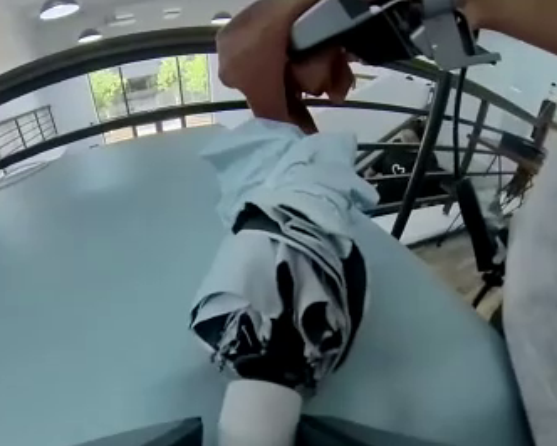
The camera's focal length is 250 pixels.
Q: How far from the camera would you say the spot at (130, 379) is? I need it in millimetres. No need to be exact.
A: Approx. 102 mm
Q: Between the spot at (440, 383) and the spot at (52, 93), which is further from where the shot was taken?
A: The spot at (52, 93)
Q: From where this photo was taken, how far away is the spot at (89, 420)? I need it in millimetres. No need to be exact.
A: Approx. 79 mm
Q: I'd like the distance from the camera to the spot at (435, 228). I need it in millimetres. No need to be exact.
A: Approx. 1553 mm
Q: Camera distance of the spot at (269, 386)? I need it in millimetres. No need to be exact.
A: Approx. 80 mm
